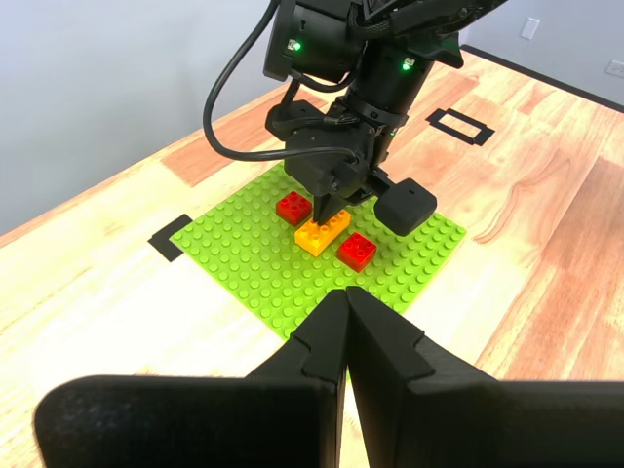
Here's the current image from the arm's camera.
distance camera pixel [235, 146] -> Close to 55.3cm.
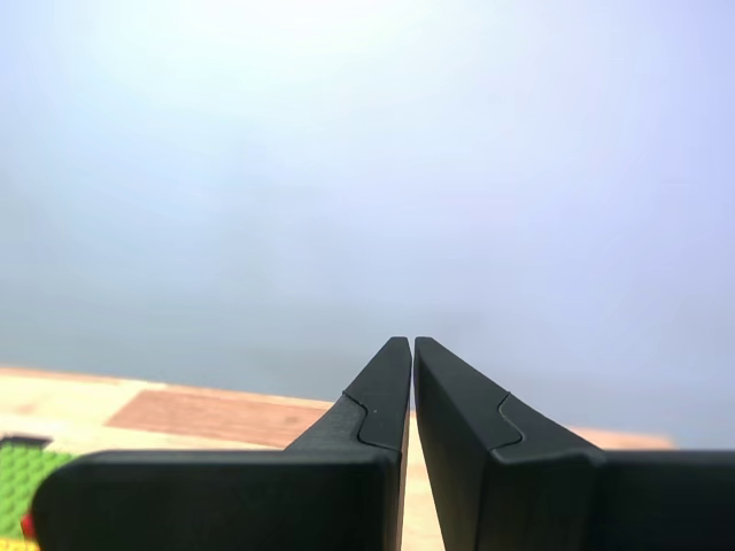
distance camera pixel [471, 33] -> Close to 85.9cm.
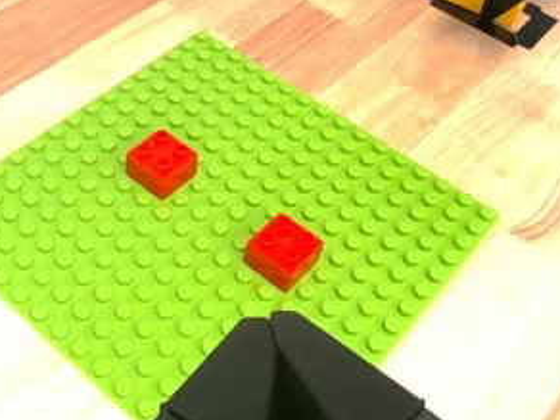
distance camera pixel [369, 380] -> Close to 8.2cm.
